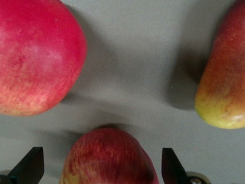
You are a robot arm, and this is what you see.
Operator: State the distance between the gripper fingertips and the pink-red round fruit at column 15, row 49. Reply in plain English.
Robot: Straight-line range from the fingertips to the pink-red round fruit at column 15, row 49: 11.1 cm.
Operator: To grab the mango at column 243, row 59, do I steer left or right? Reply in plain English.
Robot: To line up with the mango at column 243, row 59, the gripper must shift right.
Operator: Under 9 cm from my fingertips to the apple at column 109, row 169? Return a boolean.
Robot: true
